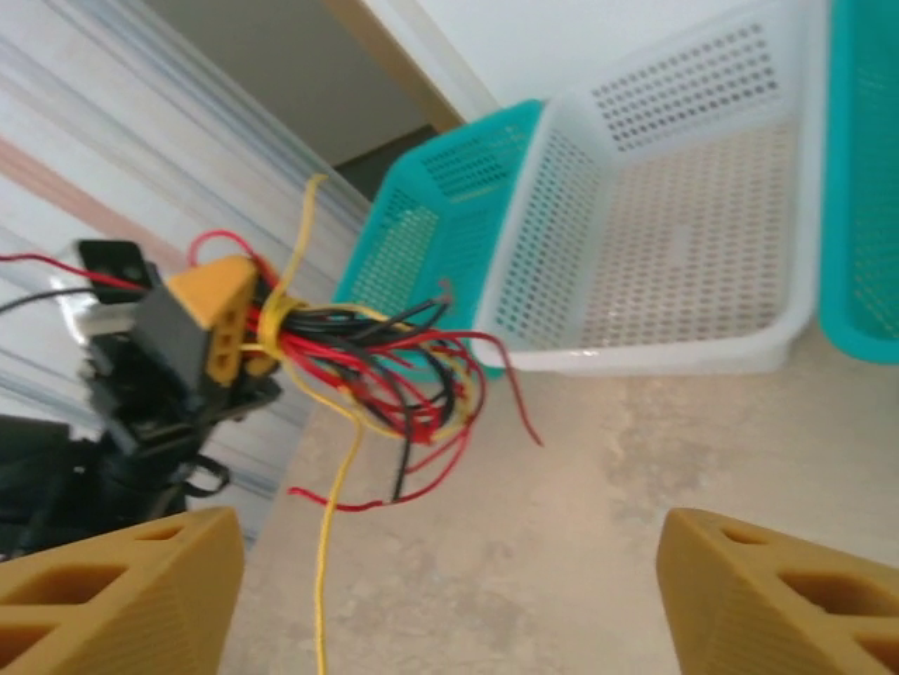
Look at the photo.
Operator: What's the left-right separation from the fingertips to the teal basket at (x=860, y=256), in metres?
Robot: right by 0.247 metres
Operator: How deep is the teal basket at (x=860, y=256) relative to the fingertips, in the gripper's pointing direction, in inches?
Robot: 9.9 inches
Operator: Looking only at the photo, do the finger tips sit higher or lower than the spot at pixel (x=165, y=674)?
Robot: higher
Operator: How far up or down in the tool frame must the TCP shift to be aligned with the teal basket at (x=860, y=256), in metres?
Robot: down by 0.035 metres
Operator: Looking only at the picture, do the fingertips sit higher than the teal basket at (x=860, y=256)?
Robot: no
